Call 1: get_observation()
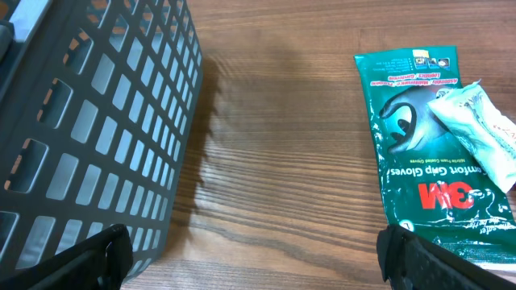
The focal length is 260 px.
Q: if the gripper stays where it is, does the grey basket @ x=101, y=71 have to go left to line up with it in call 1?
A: No
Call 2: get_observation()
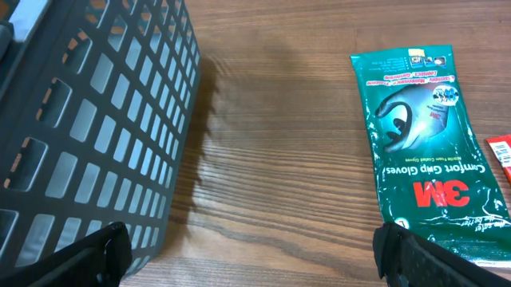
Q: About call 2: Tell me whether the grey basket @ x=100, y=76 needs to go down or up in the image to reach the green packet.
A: Down
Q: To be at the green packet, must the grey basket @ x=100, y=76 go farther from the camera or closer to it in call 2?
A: Farther
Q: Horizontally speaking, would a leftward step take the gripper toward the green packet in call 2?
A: No
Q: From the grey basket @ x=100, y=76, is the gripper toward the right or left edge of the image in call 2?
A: Right
